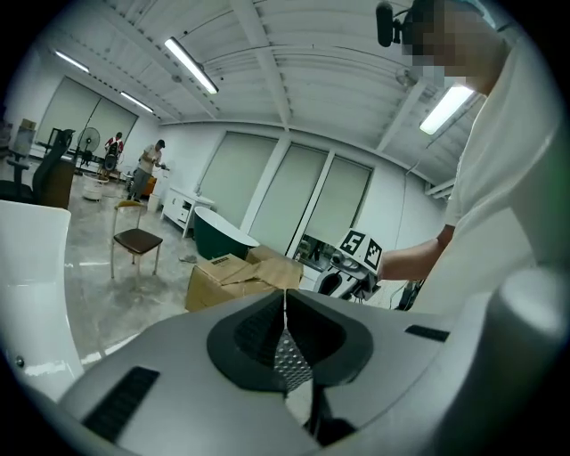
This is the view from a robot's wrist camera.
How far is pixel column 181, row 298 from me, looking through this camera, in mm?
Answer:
975
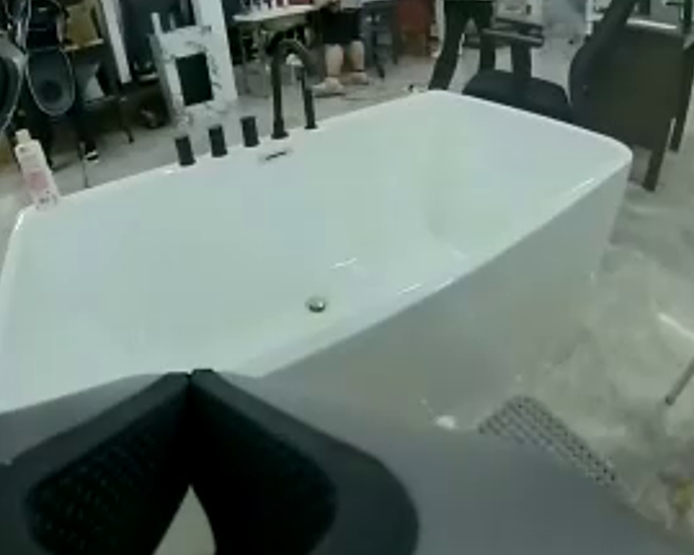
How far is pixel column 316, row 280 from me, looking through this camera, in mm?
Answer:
1256
